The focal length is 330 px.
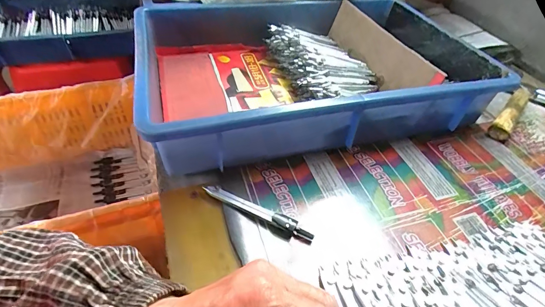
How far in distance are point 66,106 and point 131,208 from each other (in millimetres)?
333

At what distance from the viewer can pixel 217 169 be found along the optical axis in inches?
13.77

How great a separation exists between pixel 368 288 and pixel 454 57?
14.34 inches

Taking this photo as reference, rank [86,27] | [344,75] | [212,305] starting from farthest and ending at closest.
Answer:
[86,27] > [344,75] > [212,305]

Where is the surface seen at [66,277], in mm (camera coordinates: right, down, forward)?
(-120, 71, 191)

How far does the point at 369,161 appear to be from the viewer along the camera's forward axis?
381 millimetres

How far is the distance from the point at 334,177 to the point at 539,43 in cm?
46.7

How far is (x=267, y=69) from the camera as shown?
0.507m

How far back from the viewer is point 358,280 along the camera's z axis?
262 mm

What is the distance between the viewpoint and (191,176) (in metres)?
0.348

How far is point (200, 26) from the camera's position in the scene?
20.92 inches

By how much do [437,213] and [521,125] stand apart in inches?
8.94

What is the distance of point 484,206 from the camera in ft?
1.116

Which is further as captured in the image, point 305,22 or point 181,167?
point 305,22

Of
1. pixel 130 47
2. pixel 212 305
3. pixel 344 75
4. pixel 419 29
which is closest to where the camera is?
pixel 212 305

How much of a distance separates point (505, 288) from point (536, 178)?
19.1cm

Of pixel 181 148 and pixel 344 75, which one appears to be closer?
pixel 181 148

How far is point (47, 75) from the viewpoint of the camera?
80.4 centimetres

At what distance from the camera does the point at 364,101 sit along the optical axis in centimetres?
32.9

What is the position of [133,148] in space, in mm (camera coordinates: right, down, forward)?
(-336, -13, 790)

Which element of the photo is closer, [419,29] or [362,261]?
[362,261]

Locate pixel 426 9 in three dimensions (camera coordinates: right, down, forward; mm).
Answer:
(301, -282, 636)

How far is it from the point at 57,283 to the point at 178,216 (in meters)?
0.150
